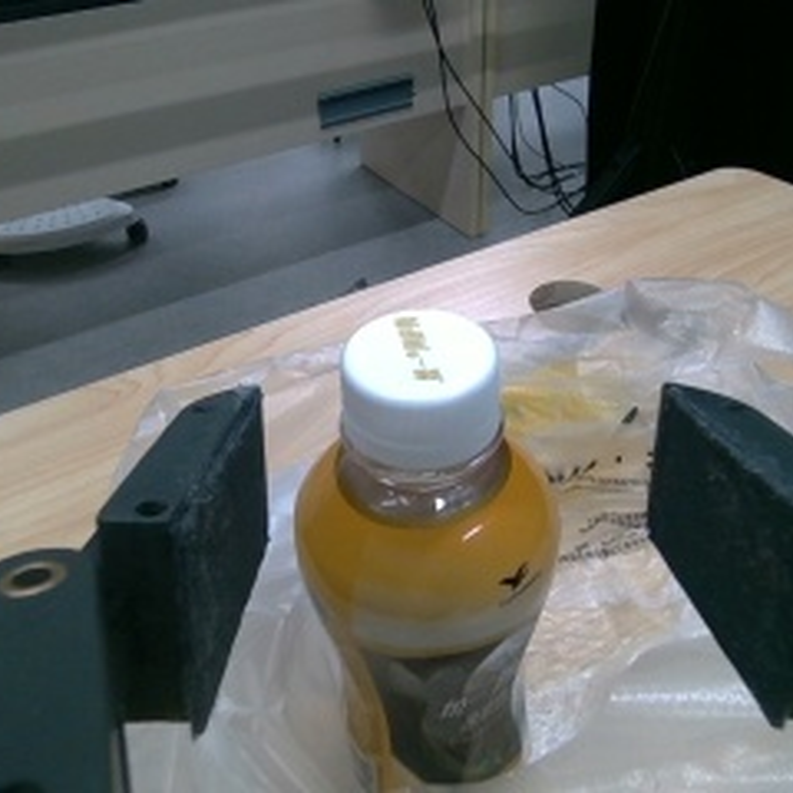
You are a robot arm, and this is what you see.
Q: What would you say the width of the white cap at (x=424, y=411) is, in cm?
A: 2.7 centimeters.
